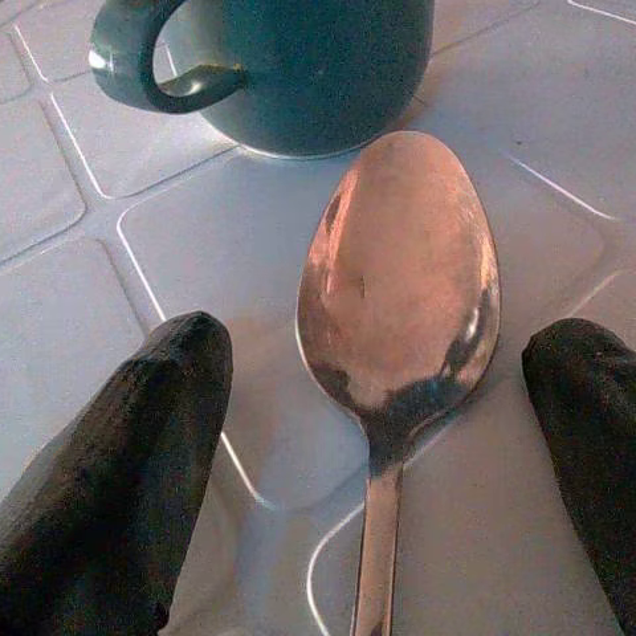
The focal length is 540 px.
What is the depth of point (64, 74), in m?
0.212
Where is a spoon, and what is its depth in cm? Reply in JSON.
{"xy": [399, 297], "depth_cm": 11.0}
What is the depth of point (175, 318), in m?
0.099
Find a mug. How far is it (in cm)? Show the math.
Pixel: (300, 78)
Opposite edges: (96, 78), (420, 78)
Apparent size = 420 − 96 = 324 px
True size ≈ 8.6 cm
Distance = focal length × true size / apparent size = 540 × 8.6 / 324 = 14.3 cm
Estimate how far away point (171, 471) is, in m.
0.072
